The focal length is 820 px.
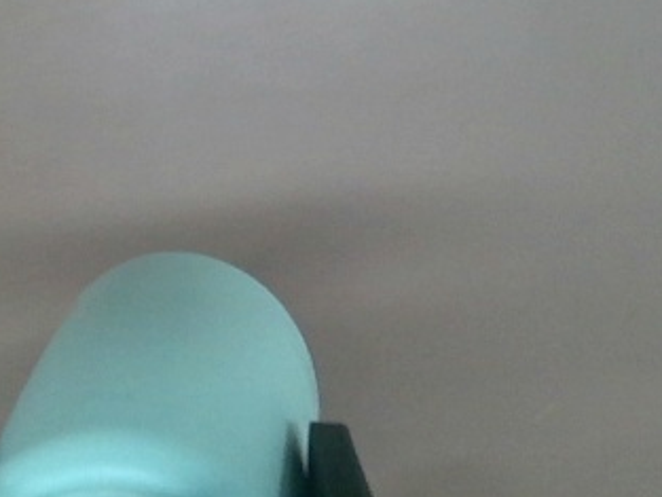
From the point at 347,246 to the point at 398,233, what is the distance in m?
0.024

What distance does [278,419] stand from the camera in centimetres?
15.2

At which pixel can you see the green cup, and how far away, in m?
[132,476], 0.121 m

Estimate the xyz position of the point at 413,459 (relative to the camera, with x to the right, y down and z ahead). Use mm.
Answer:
(37, 98, 408)

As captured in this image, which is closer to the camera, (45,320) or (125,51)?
(125,51)

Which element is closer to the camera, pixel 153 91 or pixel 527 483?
pixel 153 91

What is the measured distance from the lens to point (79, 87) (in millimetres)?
355

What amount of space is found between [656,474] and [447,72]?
0.698 ft

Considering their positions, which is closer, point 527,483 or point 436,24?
point 436,24

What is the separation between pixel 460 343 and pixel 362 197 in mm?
82

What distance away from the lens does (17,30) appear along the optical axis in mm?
346

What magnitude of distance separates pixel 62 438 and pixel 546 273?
30.2cm

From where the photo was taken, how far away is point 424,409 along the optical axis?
0.403 m

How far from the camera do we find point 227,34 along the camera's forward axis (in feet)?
1.170

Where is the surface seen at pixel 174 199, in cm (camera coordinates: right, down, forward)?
(-7.2, -2.2, 37.0)

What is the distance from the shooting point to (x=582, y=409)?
0.410 m

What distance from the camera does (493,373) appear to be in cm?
40.2

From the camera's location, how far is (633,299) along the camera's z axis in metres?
0.400
